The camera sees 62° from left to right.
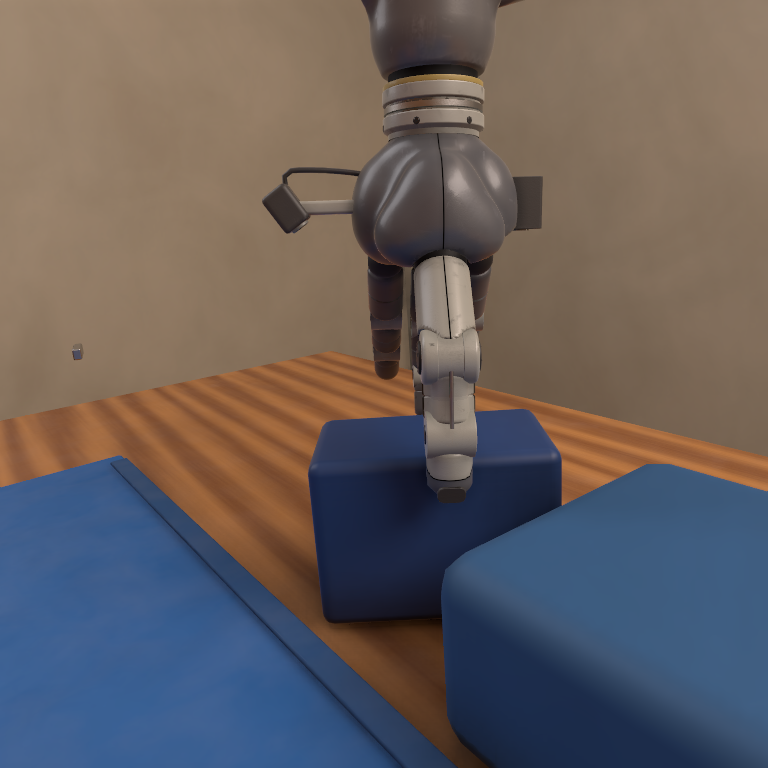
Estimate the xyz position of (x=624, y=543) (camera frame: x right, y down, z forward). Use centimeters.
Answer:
(10.6, 7.1, 28.3)

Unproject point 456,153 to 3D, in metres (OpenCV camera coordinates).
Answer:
(0.039, -0.125, 0.348)

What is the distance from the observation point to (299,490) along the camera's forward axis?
60.6 cm

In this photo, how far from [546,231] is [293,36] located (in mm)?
1110

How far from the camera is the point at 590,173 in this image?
188.1 centimetres

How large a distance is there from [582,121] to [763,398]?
921mm

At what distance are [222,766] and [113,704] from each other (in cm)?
8.1

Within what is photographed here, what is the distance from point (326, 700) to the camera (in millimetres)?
329

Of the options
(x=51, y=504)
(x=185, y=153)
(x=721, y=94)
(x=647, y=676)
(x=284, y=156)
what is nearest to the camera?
(x=647, y=676)

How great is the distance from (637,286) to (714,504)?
1659 millimetres

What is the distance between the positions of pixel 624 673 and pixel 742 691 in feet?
0.11

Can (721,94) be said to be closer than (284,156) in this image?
Yes

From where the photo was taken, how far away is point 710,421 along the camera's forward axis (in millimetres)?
1744

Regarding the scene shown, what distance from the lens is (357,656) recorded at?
373 mm

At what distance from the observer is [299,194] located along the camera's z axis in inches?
91.76

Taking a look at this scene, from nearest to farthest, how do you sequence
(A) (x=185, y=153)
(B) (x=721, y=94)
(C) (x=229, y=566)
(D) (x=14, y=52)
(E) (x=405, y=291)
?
(C) (x=229, y=566), (B) (x=721, y=94), (D) (x=14, y=52), (A) (x=185, y=153), (E) (x=405, y=291)

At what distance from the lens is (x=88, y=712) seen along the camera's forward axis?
332 mm

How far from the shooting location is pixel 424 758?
11.20 inches

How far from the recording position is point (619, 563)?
10.57 inches

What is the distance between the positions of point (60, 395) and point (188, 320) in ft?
1.51

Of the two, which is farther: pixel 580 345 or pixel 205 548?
pixel 580 345

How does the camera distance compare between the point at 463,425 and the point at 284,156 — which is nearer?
the point at 463,425

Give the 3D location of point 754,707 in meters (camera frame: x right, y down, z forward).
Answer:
(0.110, 0.096, 0.190)
